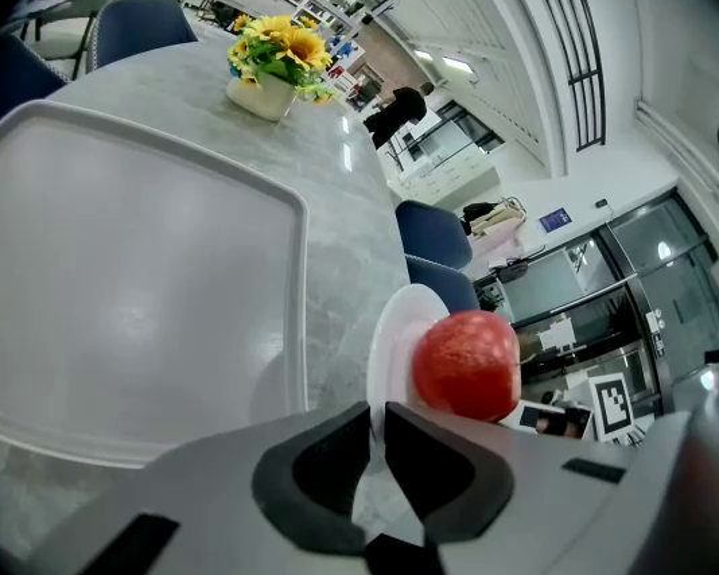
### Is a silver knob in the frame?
no

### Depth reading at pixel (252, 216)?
20.0 centimeters

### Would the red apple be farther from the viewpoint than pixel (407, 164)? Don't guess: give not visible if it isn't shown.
no

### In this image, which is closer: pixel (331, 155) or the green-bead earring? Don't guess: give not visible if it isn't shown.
not visible

